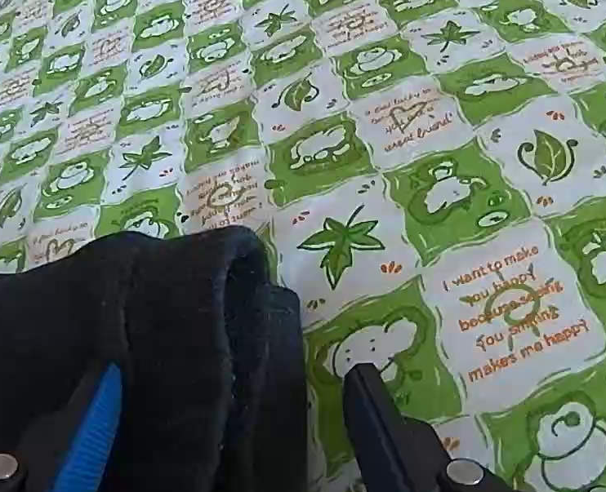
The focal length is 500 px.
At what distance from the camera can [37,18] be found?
0.353 m

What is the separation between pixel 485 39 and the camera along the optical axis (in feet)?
0.692

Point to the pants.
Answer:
(75, 360)

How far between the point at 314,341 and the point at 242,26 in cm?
23.2

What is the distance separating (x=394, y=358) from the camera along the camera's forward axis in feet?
0.428

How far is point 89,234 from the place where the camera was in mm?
206

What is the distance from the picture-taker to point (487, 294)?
0.132m

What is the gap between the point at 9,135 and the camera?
0.285 m

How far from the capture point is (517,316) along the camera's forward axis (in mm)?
125

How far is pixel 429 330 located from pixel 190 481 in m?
0.073

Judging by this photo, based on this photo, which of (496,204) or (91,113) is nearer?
(496,204)

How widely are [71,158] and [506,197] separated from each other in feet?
0.703

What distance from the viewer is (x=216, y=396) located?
0.106 metres

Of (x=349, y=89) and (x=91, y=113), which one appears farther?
(x=91, y=113)

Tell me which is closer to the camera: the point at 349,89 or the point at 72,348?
the point at 72,348

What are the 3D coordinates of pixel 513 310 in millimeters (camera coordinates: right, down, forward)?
(57, 17, 126)

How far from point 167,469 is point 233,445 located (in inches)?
0.65

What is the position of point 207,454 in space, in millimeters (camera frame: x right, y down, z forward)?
(-19, 45, 100)
